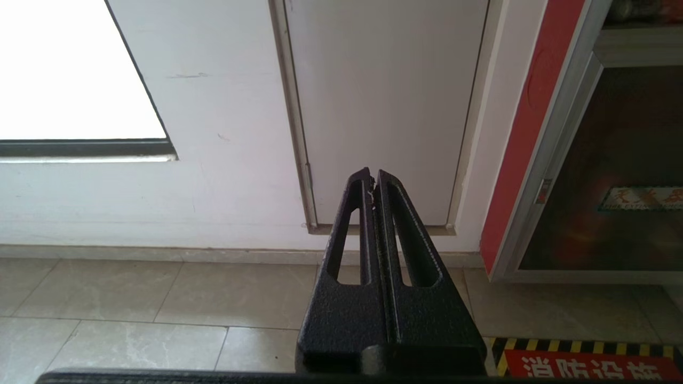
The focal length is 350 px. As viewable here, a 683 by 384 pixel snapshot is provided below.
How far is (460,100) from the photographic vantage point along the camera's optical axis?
99.9cm

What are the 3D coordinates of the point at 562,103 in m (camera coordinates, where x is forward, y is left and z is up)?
(0.760, -0.479, 0.201)

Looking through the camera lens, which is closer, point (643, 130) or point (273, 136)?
point (643, 130)

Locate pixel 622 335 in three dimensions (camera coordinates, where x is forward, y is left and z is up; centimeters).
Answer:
(116.8, -94.1, -47.8)

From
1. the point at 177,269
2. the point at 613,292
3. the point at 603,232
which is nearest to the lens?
the point at 603,232

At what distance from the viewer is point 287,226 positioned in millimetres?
1348

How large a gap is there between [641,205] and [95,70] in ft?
5.35

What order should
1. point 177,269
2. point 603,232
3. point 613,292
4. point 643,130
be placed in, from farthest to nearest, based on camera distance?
point 177,269, point 613,292, point 603,232, point 643,130

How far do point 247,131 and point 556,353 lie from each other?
4.061 ft

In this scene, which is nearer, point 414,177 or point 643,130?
point 643,130

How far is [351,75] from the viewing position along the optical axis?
3.202 ft

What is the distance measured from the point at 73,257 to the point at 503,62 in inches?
74.12

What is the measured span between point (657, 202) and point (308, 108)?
98.6 centimetres

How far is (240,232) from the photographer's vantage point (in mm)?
1389

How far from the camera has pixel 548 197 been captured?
0.93 meters

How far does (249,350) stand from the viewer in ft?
4.00

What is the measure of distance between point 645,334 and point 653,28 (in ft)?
3.39

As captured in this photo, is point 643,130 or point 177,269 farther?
point 177,269

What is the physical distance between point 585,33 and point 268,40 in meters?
0.71

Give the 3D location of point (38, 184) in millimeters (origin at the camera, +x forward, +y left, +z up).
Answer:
(1305, 1163, 39)

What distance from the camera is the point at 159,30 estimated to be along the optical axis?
2.950 feet

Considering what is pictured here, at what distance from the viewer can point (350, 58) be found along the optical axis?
94.5 cm

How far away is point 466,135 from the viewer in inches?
42.16
